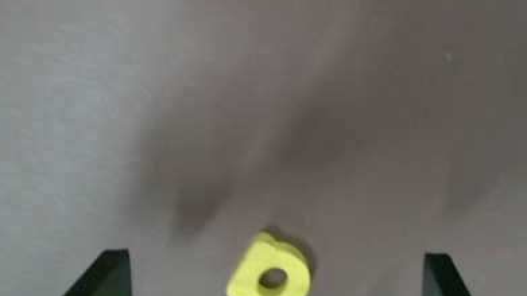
Input: What is the forward (approach-axis) distance from the jaw tips to the yellow letter located at x=271, y=275?
Output: roughly 17 millimetres
Input: pointing line of jaws within 30 millimetres of the yellow letter located at x=271, y=275
Output: yes
